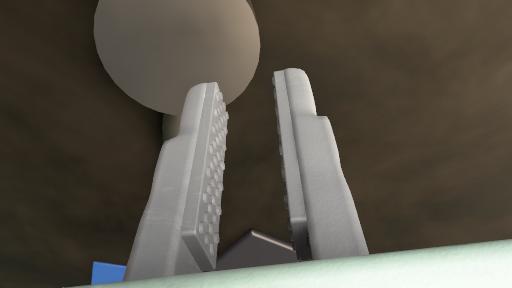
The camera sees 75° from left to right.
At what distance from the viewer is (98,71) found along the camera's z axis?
19.2cm

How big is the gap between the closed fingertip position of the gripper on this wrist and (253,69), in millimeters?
36

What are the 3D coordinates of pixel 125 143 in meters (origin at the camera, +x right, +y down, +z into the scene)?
(-0.089, 0.000, 0.228)

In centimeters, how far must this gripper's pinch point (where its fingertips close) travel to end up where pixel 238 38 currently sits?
3.2

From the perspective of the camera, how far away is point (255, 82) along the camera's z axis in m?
0.20

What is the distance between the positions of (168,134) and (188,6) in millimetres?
81

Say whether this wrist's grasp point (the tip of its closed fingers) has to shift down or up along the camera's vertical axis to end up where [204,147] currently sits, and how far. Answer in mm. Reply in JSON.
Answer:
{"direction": "down", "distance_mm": 31}

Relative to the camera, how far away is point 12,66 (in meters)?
0.19

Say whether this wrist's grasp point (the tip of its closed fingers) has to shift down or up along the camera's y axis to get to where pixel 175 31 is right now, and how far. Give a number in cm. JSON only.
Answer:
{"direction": "up", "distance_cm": 2.1}

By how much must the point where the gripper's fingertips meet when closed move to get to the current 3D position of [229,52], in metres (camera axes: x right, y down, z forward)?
(-0.010, -0.014, 0.029)

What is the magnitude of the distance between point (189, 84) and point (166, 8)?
38mm

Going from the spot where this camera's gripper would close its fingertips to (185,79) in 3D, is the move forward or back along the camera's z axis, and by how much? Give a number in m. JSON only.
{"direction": "forward", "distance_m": 0.036}

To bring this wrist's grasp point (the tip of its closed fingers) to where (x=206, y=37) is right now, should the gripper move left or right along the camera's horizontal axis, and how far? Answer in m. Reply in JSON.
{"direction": "left", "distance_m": 0.020}

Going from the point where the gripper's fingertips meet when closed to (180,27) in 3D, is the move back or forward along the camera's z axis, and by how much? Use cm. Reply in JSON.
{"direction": "forward", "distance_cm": 2.0}

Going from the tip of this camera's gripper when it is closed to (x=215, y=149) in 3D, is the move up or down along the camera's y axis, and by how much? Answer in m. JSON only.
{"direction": "down", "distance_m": 0.031}

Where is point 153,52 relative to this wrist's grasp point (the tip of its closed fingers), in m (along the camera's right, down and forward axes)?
(-0.046, -0.013, 0.026)

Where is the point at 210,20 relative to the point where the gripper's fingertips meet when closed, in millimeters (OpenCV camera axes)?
(-18, -26, 19)

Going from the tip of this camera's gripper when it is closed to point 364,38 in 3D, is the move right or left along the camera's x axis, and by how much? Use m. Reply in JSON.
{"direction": "right", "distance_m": 0.062}

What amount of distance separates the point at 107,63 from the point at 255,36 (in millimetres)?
72

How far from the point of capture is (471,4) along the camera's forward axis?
17.1cm
